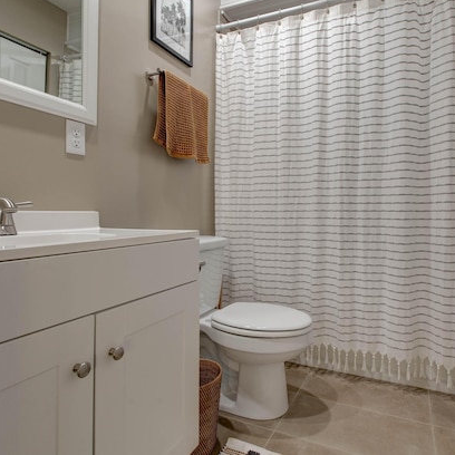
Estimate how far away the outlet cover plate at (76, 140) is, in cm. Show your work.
Edge pixels: (75, 121), (75, 155)
True size ≈ 12.2 cm
Apparent size = 155 - 121 = 34 px
Focal length ≈ 320 px
Distance = focal length × true size / apparent size = 320 × 12.2 / 34 = 114.8 cm
